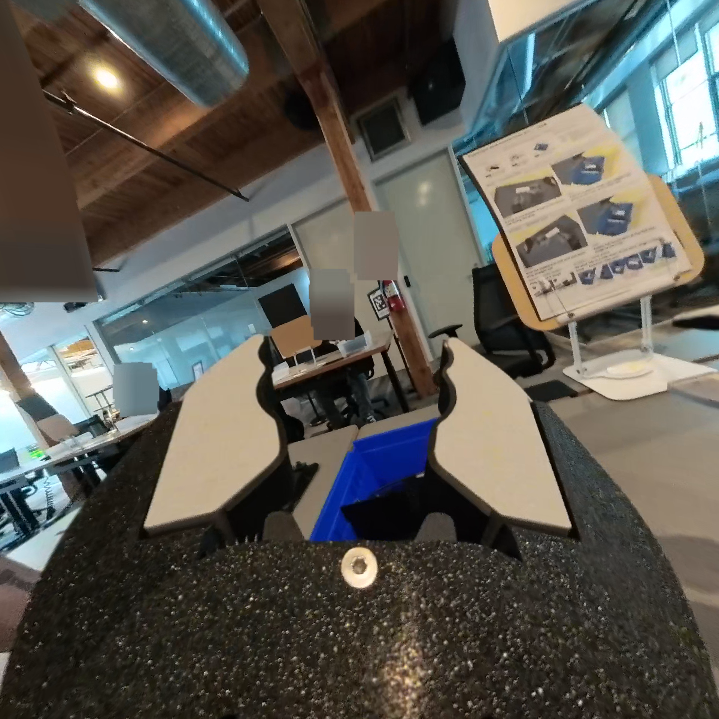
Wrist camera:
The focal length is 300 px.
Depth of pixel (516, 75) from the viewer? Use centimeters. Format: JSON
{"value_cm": 298.2}

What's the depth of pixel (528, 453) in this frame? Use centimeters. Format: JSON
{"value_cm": 7.2}

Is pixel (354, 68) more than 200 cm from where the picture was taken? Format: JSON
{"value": true}

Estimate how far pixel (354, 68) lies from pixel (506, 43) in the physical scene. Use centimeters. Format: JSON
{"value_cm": 180.5}

